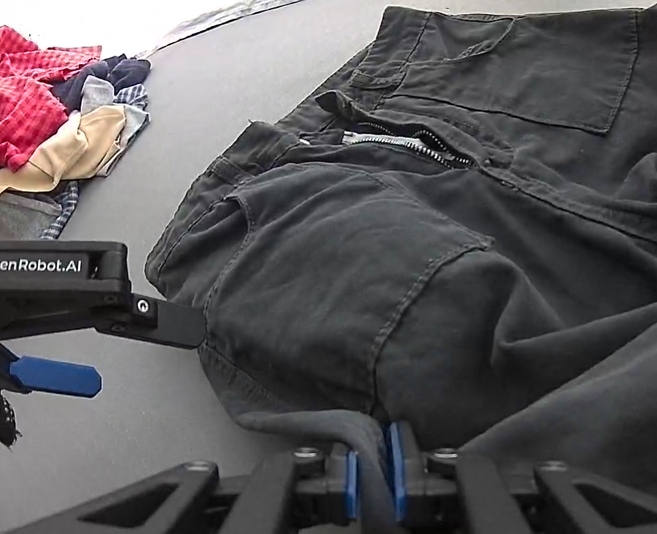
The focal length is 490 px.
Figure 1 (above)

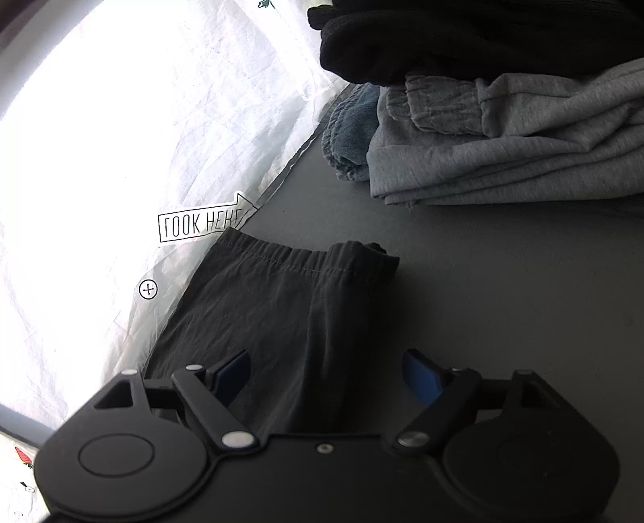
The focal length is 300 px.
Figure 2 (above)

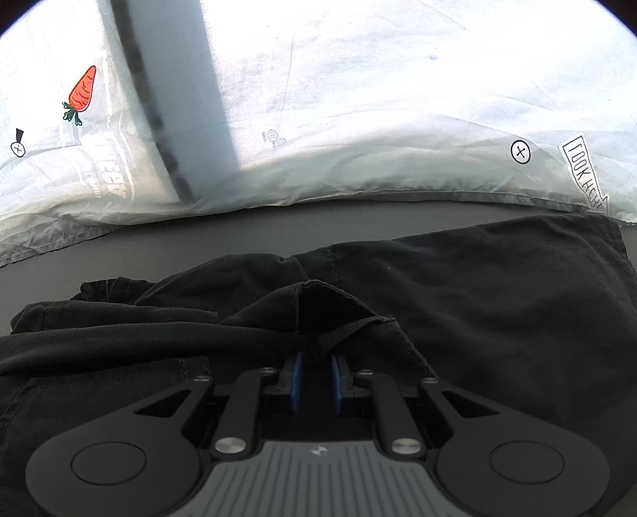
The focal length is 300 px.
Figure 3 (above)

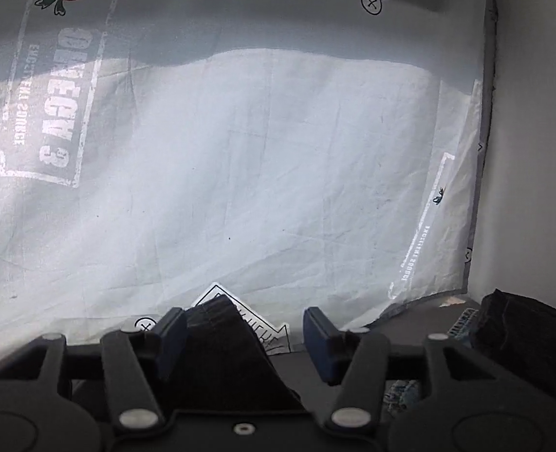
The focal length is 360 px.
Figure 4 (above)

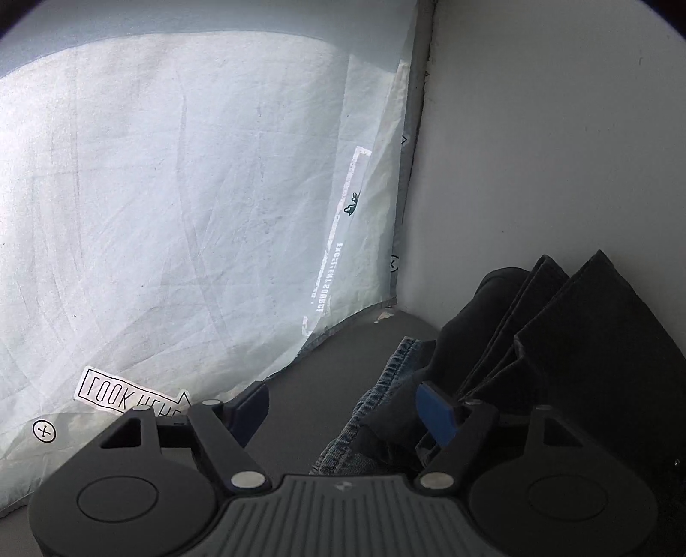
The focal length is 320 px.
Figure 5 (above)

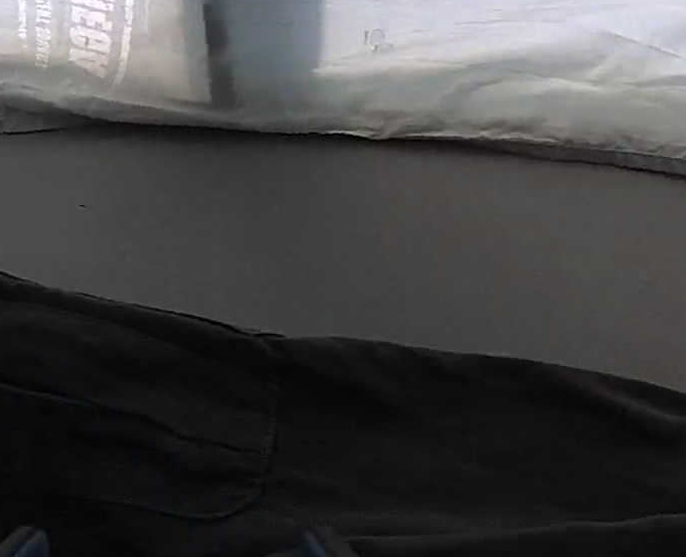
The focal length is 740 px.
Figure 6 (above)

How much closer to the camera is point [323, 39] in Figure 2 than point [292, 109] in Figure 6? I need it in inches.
13.9
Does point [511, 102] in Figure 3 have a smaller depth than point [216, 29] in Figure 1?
Yes
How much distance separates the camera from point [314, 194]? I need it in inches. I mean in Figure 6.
17.8
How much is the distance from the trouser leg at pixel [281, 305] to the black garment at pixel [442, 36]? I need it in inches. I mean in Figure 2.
8.3
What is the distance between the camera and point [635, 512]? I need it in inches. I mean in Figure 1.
2.5
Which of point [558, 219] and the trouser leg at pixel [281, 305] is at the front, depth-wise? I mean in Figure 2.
point [558, 219]
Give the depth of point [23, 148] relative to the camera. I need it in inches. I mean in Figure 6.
18.9
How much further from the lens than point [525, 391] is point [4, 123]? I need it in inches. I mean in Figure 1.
14.0
